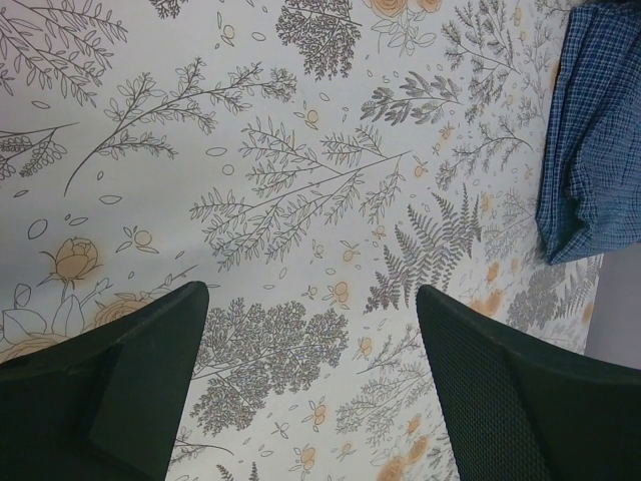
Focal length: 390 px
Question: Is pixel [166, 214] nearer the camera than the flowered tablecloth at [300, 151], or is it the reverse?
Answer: pixel [166, 214]

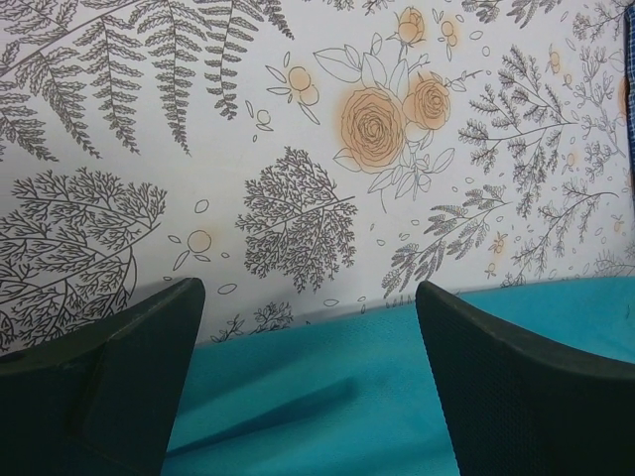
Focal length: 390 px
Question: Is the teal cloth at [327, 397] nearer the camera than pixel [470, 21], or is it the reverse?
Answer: teal cloth at [327, 397]

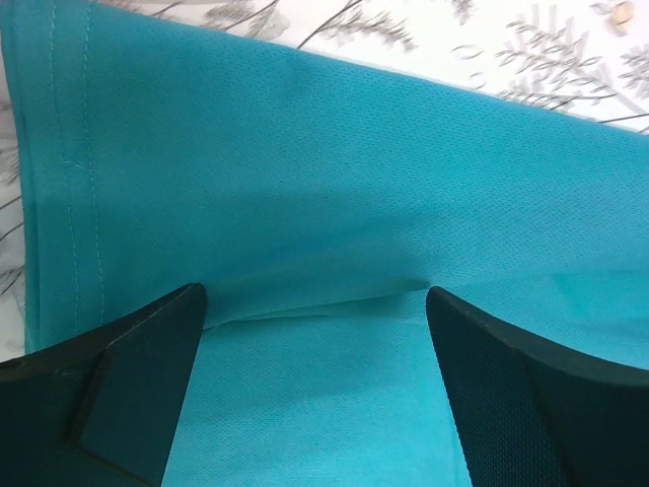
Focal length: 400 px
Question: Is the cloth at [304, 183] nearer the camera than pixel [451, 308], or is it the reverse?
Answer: pixel [451, 308]

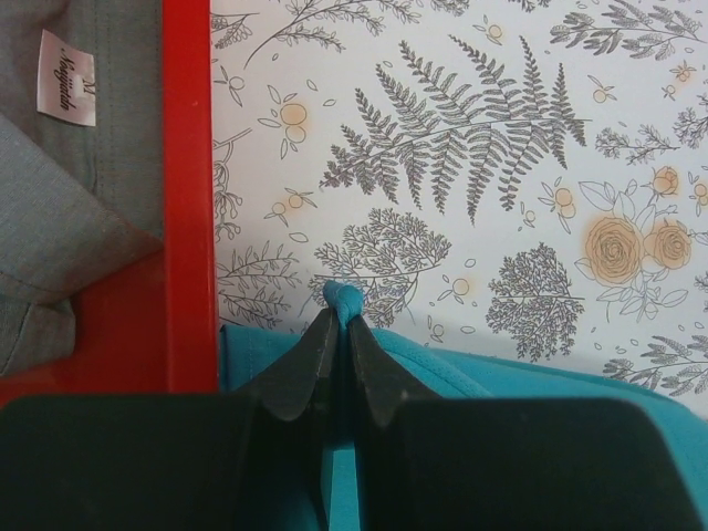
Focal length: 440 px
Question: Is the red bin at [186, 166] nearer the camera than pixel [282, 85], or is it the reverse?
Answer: red bin at [186, 166]

